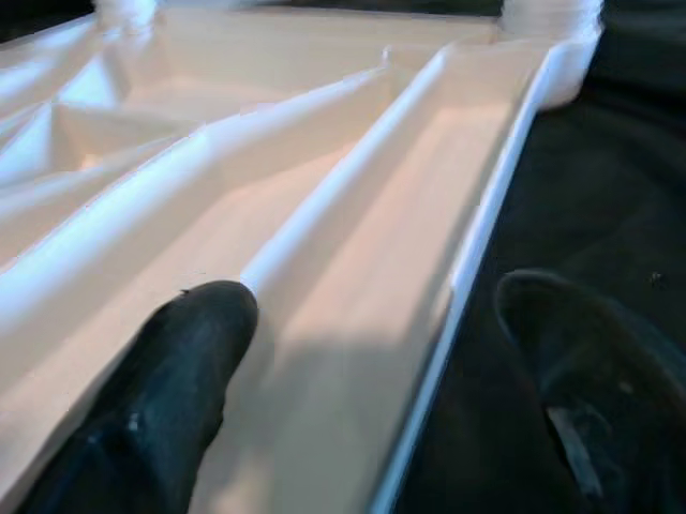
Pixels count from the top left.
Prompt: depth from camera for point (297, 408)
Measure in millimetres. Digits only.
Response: 106

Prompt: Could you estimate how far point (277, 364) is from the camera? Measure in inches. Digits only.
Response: 4.6

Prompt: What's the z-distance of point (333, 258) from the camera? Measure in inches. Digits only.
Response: 5.9

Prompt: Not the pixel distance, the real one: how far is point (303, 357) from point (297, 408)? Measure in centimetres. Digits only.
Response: 1.6

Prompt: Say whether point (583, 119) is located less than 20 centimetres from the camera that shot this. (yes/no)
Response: no

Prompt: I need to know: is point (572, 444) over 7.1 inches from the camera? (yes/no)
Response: no

